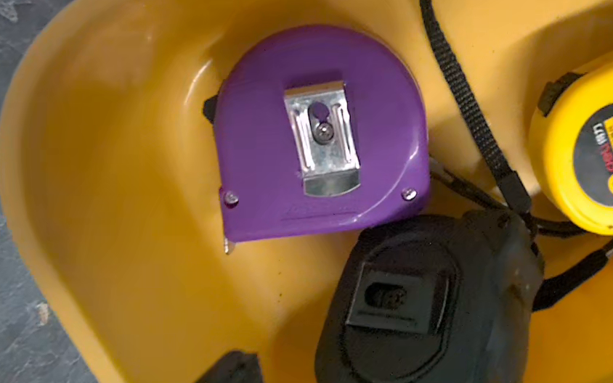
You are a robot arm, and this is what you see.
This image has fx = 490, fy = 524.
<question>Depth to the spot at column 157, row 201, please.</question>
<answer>approximately 0.181 m</answer>
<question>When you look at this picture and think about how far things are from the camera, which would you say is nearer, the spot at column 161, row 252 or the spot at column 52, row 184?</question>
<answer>the spot at column 52, row 184</answer>
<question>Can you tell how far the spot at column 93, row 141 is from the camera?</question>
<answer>approximately 0.155 m</answer>
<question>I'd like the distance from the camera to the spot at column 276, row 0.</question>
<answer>approximately 0.174 m</answer>
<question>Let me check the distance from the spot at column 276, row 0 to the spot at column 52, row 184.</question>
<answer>approximately 0.083 m</answer>
